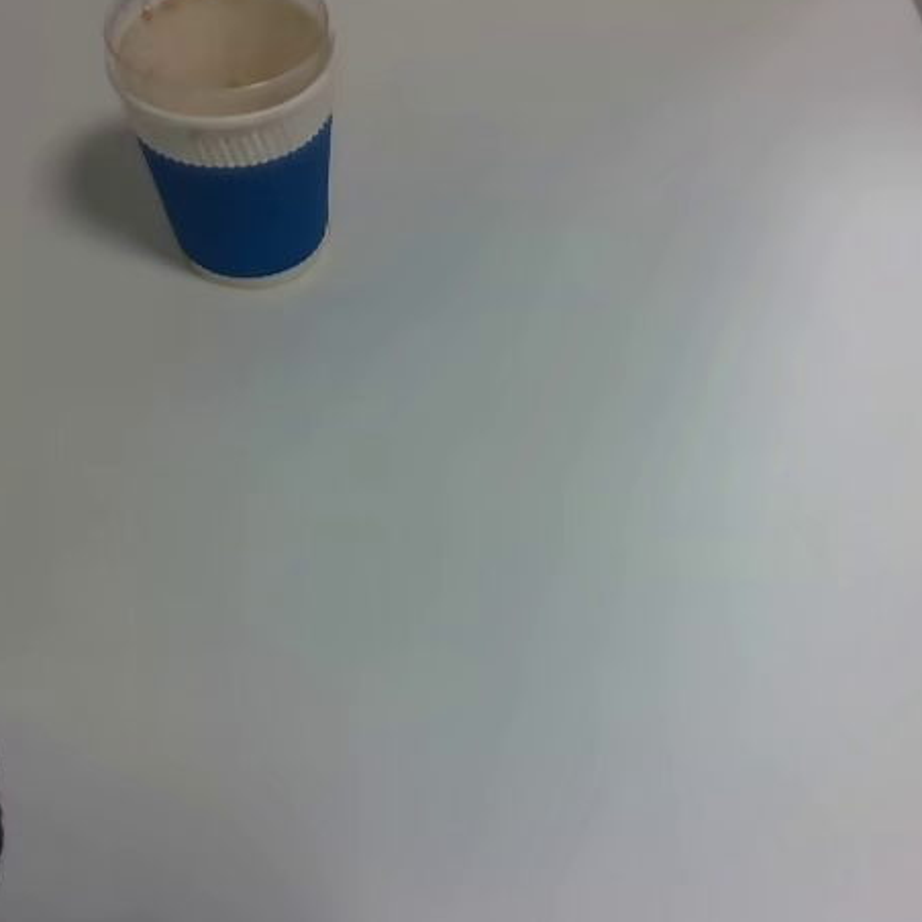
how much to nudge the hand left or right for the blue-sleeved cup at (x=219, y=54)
left 9.4 centimeters
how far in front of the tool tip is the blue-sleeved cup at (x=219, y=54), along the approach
36.2 centimeters
